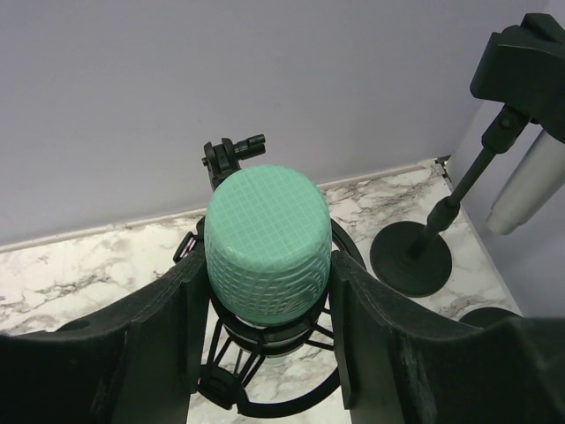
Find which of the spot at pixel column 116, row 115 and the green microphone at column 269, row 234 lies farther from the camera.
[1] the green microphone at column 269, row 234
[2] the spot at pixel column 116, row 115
2
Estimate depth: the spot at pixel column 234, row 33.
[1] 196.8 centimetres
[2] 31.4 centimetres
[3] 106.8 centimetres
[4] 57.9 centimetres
2
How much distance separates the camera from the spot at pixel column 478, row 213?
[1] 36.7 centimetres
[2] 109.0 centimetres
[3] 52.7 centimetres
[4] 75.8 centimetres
3
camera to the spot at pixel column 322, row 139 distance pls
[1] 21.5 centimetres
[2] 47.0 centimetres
2
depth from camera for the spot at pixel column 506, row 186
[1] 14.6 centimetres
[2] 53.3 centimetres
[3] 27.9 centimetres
3
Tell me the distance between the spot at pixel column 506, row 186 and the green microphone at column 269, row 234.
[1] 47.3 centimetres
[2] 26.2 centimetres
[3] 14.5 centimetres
2
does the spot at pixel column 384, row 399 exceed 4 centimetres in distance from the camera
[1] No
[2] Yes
2
